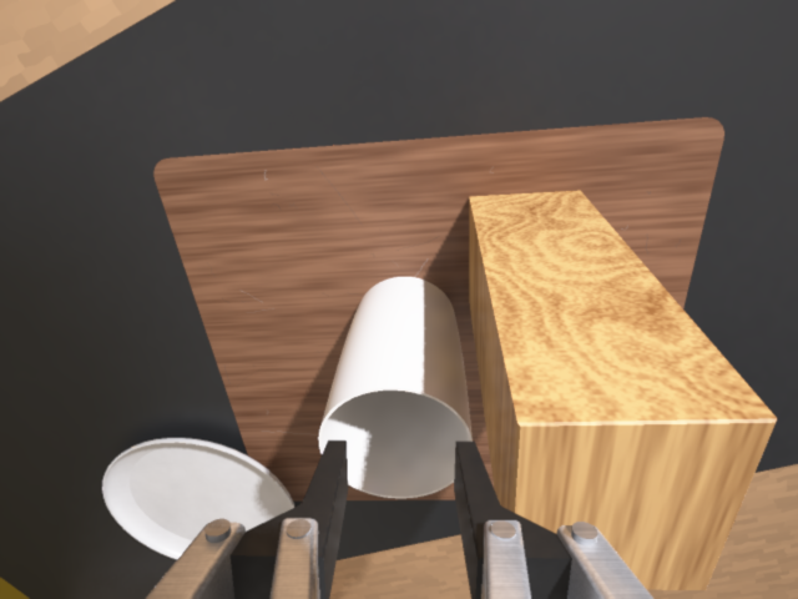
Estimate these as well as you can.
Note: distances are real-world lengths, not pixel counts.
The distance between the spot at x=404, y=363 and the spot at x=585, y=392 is 12.9 centimetres.
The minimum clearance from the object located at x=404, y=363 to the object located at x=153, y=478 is 17.0 centimetres.
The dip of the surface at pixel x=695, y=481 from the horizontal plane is 0 degrees.
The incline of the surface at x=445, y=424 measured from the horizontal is 89 degrees.
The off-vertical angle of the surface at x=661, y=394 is 0 degrees.
